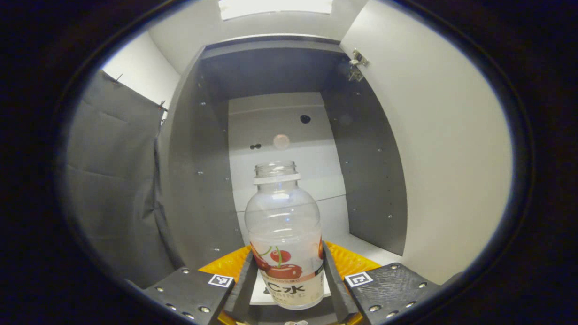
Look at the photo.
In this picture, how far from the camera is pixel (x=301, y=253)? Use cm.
8.6 cm
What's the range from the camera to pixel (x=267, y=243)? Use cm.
8.6 cm
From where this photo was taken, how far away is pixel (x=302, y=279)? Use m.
0.081 m
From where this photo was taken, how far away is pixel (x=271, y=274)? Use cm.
8.2 cm
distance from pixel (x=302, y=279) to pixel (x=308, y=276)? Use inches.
0.2 in
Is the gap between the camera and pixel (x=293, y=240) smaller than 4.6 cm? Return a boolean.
false
